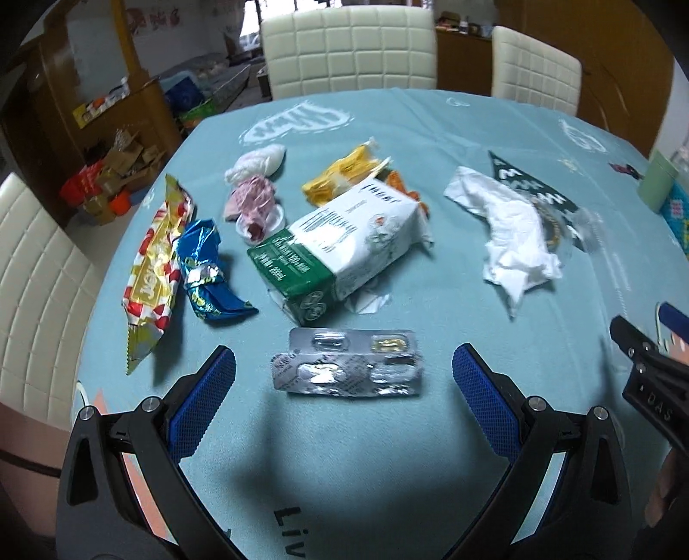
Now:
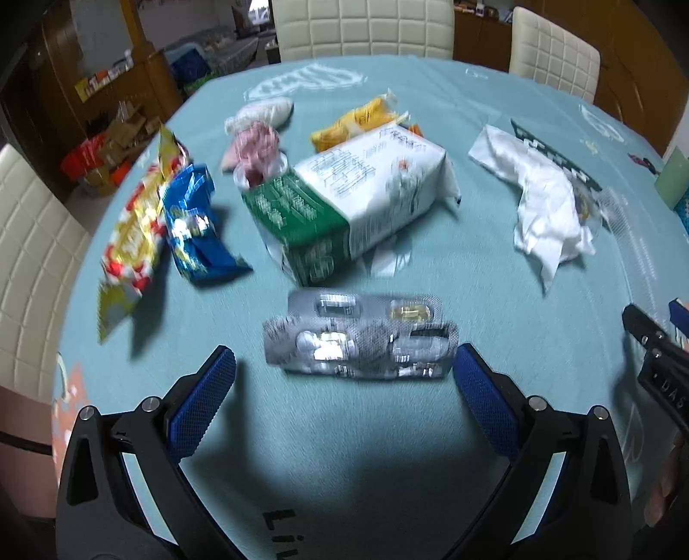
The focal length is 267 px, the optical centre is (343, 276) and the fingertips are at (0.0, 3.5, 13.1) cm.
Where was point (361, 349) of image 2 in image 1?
[347, 375]
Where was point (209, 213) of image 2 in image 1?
[218, 262]
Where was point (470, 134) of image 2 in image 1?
[447, 170]
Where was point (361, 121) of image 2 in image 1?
[346, 171]
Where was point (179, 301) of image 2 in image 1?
[196, 338]
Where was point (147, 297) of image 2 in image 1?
[167, 334]
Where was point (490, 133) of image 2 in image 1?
[463, 173]
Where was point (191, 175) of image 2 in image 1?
[201, 230]
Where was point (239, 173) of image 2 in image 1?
[241, 225]
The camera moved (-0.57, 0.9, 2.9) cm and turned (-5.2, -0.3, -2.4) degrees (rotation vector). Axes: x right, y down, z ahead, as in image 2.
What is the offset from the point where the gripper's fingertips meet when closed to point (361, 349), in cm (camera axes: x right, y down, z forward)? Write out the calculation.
In image 1: (347, 375)
Lens distortion: small
Without the rotation = (347, 375) rotated by (5.2, 0.3, 2.4) degrees = (345, 348)
Shift in x = 345 - 361 = -16 px
Pixels from centre = 345 - 343 = 2 px
Depth = (focal length × move right - pixels from centre × move ahead) / shift = (267 × (-0.57) - 2 × 2.9) / (-16) = (-152.19 - 5.8) / (-16) = -157.99 / (-16) = 9.9 cm
Right of the camera = (x - centre x) × depth / focal length = (361 - 343) × 9.9 / 267 = 0.7 cm
Down from the camera = (y - centre y) × depth / focal length = (349 - 276) × 9.9 / 267 = 2.7 cm
From the fingertips = (right, down, depth) - fingertips = (0.7, 2.7, 9.9) - (0.0, 3.5, 13.1) = (0.7, -0.8, -3.2) cm
Is that point where the fingertips would close? maybe
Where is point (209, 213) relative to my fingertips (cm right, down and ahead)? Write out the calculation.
In image 1: (218, 262)
Lens distortion: too large to triangulate
Estimated depth ≈ 14.6 cm
Right of the camera ≈ -8.2 cm
Down from the camera ≈ -3.9 cm
From the fingertips = (right, down, depth) - fingertips = (-8.2, -3.9, 14.6) - (0.0, 3.5, 13.1) = (-8.2, -7.4, 1.5) cm
Is that point where the fingertips would close? no
